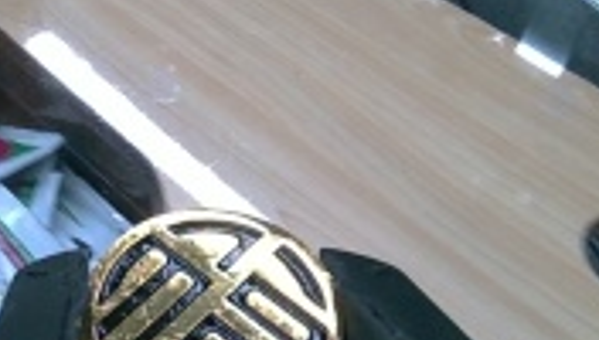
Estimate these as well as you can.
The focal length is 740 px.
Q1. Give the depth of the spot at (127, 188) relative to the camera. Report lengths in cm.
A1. The depth is 26.7 cm.

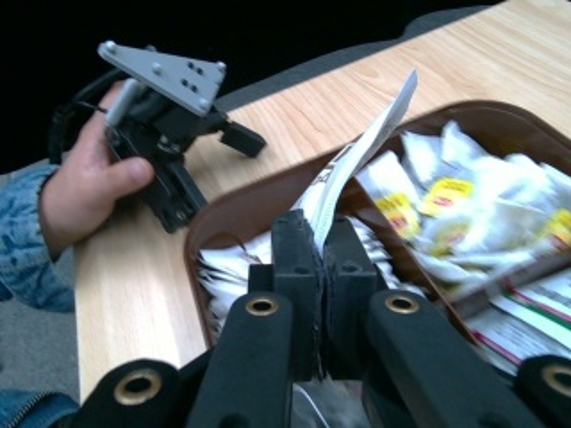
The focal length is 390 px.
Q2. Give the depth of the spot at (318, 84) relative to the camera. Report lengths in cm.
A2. The depth is 43.9 cm.

